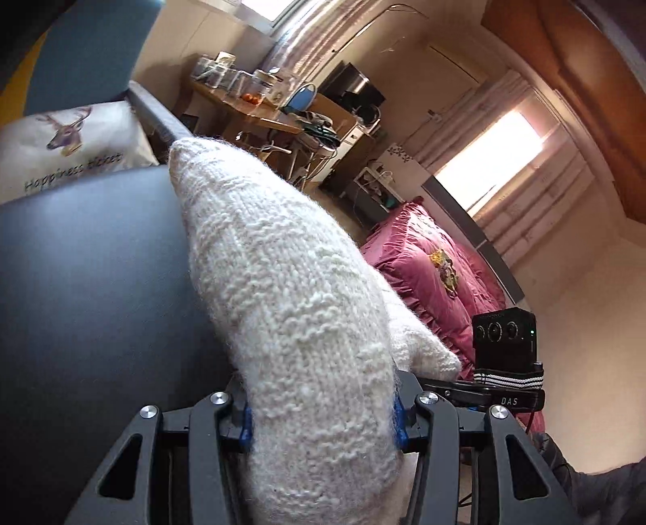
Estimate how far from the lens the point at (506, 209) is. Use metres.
2.18 m
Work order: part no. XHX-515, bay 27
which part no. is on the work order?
The part number is XHX-515.
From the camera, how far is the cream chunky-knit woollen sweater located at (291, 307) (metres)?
0.08 m
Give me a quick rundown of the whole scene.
A black gripper is holding a cream knitted item over a dark, leather-look seat in a tilted view of a room. A cushion with a deer's head on it sits on the seat. Behind are a bed with a shiny pink ruffled cover, a wooden desk with jars on it, and curtained windows.
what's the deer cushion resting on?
the dark leather-look seat
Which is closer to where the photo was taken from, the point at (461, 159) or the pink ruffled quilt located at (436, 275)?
the pink ruffled quilt located at (436, 275)
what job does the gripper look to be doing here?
It seems to be picking up or handling a knitted garment, maybe to fold or move it.
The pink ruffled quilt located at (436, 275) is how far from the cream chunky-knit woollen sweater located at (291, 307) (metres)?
0.94 m
